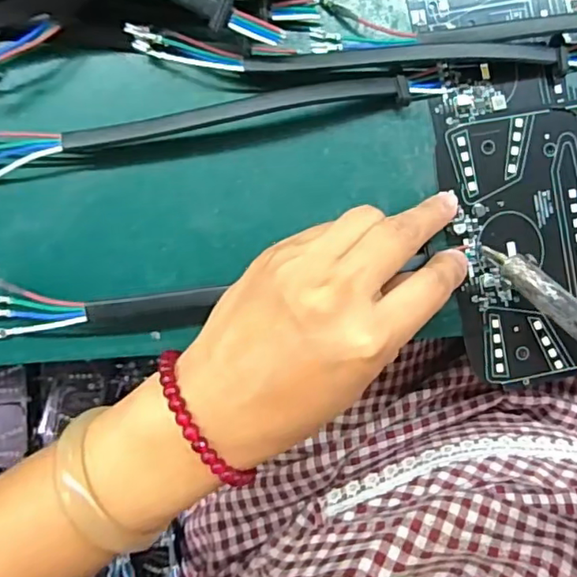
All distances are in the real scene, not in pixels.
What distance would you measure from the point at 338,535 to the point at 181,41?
0.253 metres

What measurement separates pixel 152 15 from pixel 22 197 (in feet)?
0.331

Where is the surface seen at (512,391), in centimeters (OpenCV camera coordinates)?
(16.1, 7.3, 37.8)

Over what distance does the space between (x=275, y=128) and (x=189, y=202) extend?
53 millimetres

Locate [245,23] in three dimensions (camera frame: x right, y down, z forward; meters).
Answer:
(-0.016, -0.112, 0.236)

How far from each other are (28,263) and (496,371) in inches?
8.79

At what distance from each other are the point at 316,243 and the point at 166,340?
99mm

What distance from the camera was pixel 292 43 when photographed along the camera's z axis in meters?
0.260

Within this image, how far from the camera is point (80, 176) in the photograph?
0.914 feet

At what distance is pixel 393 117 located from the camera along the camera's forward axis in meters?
0.263

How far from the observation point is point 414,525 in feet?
0.935

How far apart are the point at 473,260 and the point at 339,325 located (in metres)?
0.099

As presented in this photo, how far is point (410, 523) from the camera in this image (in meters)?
0.285

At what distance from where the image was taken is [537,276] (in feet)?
0.718

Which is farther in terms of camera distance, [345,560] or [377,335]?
[345,560]

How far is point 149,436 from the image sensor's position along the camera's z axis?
0.239 metres

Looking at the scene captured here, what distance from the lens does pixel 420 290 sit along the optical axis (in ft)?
0.706

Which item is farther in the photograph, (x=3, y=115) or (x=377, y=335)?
(x=3, y=115)

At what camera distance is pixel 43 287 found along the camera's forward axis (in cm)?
28.2

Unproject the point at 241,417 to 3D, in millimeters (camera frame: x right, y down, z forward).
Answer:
(-14, 48, 225)
